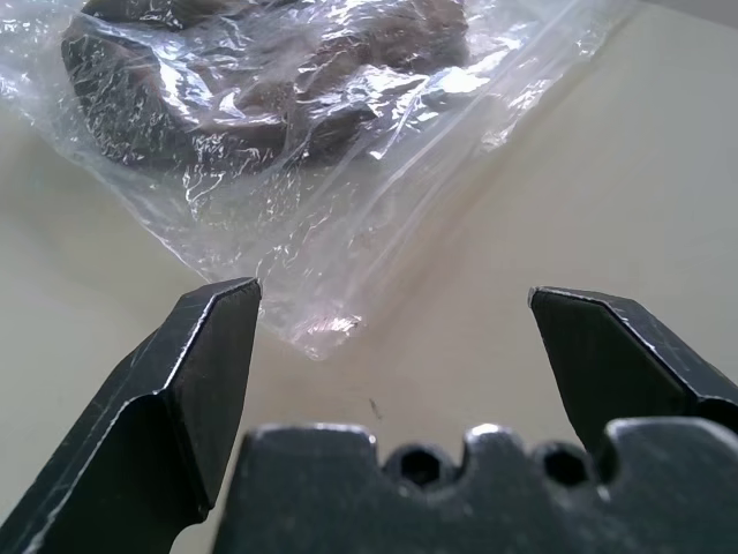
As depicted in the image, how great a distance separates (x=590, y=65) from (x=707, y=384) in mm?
204

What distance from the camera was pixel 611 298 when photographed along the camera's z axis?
79mm

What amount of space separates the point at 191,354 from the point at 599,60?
0.236 metres

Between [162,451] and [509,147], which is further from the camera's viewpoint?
[509,147]

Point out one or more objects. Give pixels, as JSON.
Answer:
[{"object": "cap", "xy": [265, 69]}]

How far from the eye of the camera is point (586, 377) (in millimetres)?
82

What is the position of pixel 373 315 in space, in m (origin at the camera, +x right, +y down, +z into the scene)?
(0.004, 0.013, 0.158)

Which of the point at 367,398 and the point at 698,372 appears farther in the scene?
the point at 367,398

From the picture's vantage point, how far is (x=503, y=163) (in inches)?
7.51

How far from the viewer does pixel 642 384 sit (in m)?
0.067

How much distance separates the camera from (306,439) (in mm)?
53

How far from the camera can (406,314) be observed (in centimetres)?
15.7

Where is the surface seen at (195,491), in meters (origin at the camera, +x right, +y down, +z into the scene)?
(-0.024, 0.031, 0.065)

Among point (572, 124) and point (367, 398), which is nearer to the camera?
point (367, 398)

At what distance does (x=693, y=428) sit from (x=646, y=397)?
0.014 metres

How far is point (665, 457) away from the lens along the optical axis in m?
0.050

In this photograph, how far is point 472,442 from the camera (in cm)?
5.5
